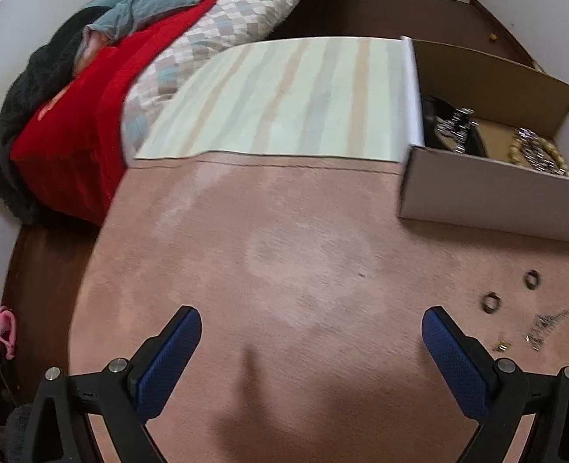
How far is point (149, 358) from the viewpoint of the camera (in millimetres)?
74

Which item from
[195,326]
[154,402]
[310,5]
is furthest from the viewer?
[310,5]

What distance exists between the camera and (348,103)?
0.730 feet

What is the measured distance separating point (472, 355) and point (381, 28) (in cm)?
155.1

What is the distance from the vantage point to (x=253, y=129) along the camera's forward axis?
0.764ft

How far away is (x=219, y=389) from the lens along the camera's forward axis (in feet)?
0.483

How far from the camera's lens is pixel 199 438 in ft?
0.440

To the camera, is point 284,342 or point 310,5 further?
point 310,5

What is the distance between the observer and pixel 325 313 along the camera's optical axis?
15.4 centimetres

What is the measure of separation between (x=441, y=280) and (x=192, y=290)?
0.166 metres

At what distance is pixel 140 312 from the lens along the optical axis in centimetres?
18.3

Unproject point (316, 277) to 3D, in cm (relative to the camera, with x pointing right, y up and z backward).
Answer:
(1.9, -2.9, -16.4)

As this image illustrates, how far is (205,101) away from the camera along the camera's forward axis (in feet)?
0.902

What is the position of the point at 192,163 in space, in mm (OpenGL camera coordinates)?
(-86, 62, -233)

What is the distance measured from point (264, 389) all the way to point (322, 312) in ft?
0.196

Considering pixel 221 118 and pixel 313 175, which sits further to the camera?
pixel 221 118

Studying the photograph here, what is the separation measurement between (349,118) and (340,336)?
17.3 cm
